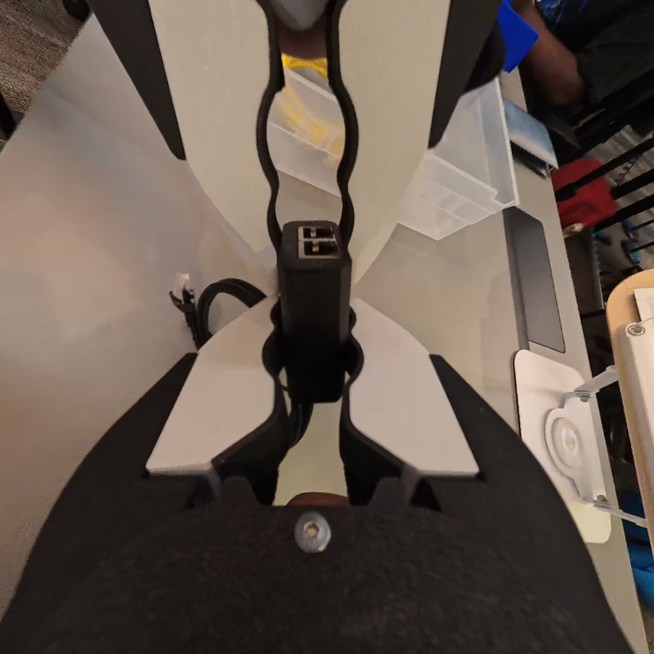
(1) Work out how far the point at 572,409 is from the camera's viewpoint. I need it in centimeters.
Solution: 44.3cm.
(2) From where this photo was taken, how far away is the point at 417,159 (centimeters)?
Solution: 9.0cm.
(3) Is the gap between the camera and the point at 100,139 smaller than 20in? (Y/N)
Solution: Y.
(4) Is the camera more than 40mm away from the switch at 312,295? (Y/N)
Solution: Y.
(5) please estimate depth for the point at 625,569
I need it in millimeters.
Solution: 408mm.
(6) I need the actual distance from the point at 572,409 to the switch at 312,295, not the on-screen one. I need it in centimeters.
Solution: 51.8cm.
